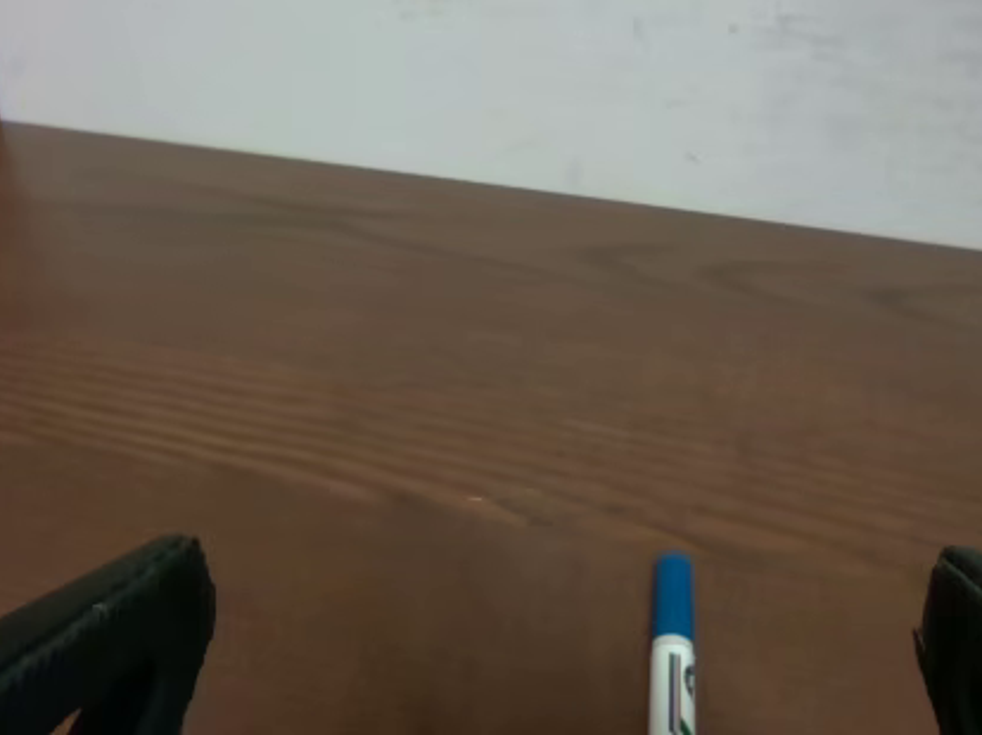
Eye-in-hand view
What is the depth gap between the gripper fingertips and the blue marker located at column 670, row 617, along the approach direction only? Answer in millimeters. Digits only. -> 124
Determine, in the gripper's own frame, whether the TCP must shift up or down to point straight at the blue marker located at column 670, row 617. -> down
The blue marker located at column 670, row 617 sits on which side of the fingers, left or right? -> right
